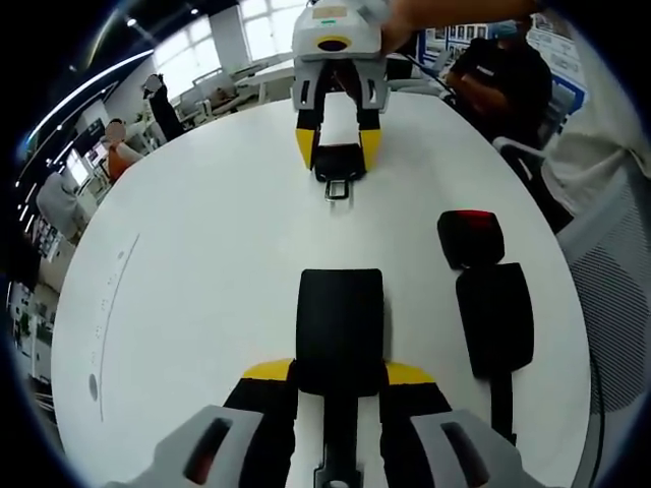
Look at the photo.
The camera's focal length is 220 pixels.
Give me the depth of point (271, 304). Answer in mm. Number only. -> 154
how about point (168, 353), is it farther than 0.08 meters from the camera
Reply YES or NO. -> YES
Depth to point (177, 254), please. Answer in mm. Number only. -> 194
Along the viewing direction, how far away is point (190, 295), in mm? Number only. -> 165
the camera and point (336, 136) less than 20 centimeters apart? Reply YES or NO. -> NO
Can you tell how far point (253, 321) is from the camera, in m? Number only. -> 0.148
